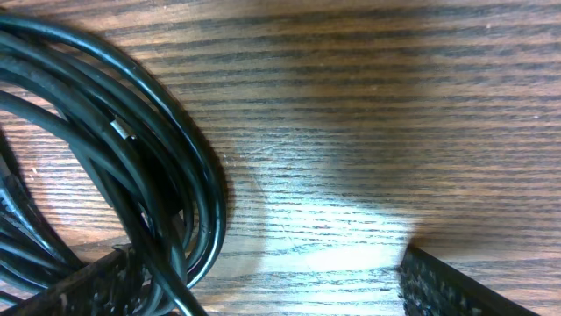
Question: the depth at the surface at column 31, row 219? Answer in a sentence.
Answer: The surface at column 31, row 219 appears at a camera distance of 118 millimetres.

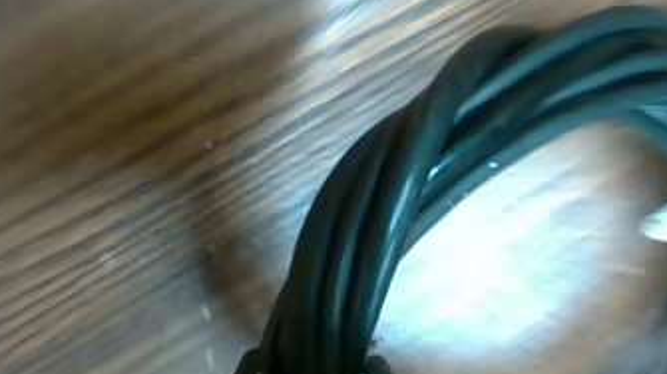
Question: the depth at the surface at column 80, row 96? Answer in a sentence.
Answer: The surface at column 80, row 96 appears at a camera distance of 115 millimetres.

